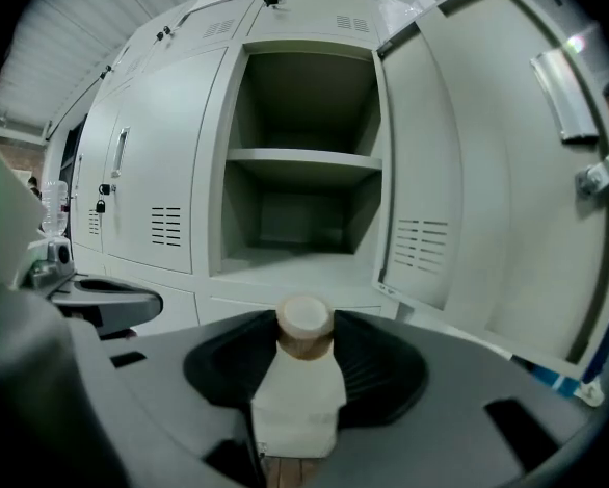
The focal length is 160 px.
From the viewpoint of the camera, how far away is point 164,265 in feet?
0.68

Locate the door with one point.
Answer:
(492, 177)

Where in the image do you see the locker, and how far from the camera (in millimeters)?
(306, 106), 375 millimeters

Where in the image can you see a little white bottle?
(300, 392)

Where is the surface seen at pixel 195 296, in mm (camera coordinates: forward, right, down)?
(214, -170, 84)

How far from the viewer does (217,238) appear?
221 mm

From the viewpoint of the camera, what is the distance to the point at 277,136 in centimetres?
54.3

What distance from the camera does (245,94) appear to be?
0.882 feet

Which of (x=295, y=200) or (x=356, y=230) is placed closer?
(x=356, y=230)

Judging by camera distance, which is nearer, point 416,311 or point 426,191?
point 426,191

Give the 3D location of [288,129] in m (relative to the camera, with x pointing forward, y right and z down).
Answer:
(0.522, -0.063, -0.445)

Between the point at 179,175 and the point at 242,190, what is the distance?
19.8cm

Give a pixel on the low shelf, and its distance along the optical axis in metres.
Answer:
(298, 271), 0.282 metres

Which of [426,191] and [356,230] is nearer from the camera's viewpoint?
[426,191]

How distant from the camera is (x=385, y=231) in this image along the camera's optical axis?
0.21m

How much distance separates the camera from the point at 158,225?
19.7 cm

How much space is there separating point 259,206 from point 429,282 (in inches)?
21.33

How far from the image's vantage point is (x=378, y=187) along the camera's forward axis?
299 mm

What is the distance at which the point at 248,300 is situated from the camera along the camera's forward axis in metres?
0.21

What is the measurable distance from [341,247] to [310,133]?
0.47m

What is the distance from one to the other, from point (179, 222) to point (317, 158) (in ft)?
0.78
